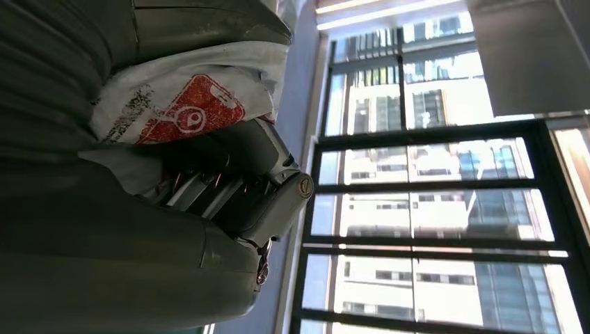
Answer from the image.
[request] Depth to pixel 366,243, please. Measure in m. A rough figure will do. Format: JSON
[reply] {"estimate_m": 2.1}
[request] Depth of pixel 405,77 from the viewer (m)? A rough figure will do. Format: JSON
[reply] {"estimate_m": 2.6}
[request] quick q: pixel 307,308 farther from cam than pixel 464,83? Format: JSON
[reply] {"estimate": false}
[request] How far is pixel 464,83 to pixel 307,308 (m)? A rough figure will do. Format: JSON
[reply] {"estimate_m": 2.2}
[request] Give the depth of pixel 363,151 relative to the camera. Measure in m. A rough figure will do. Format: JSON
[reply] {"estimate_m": 2.4}
